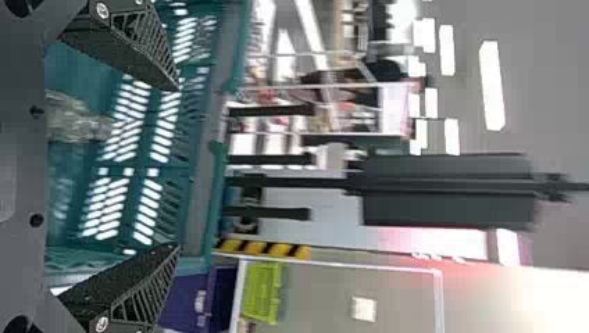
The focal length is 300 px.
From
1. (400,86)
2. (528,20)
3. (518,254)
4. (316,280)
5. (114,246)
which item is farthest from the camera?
(528,20)

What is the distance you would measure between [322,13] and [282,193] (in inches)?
163.01

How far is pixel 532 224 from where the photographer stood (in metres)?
1.236

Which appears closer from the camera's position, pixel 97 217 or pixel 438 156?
pixel 97 217

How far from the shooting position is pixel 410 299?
181.0 centimetres

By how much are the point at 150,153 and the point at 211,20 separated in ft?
0.810

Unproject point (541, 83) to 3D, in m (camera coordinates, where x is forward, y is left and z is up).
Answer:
(2.913, -2.359, 0.794)

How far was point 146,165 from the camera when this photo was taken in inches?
18.12

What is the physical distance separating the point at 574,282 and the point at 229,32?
214.6 centimetres

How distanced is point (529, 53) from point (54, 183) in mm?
4032

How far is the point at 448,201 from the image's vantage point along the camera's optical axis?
127.7cm

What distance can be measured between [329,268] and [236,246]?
2.264ft

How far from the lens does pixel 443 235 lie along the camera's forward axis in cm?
193.3

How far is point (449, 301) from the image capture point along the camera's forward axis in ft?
5.703

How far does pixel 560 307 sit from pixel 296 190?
168.2 centimetres

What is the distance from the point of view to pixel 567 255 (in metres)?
2.335

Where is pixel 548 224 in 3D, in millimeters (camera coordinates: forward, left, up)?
(2574, -2145, -508)

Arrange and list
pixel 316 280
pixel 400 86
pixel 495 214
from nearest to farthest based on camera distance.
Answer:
pixel 495 214 < pixel 400 86 < pixel 316 280

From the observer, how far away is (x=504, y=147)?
3.531 metres

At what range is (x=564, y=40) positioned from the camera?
103.47 inches

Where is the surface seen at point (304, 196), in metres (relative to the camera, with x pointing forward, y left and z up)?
(2.260, -0.044, -0.233)

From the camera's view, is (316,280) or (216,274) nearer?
(216,274)

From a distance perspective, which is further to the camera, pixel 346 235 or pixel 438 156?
pixel 346 235
